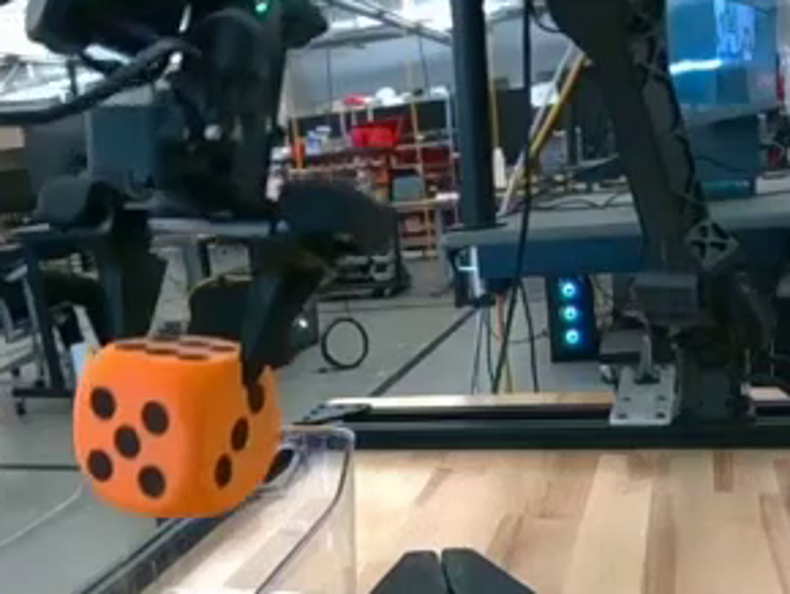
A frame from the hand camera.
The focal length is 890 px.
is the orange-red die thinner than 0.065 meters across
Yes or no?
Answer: no
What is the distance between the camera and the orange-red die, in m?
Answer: 0.422
